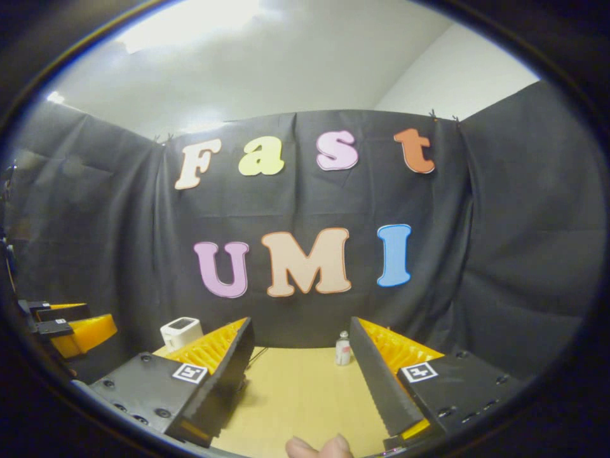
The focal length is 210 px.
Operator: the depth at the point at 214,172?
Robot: approximately 89.1 centimeters
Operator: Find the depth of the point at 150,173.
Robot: approximately 86.9 centimeters
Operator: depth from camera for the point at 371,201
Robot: approximately 84.3 centimeters
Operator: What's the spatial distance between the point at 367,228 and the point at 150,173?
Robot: approximately 119.6 centimeters
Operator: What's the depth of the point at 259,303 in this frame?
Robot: approximately 84.1 centimeters
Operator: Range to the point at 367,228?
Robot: approximately 83.6 centimeters
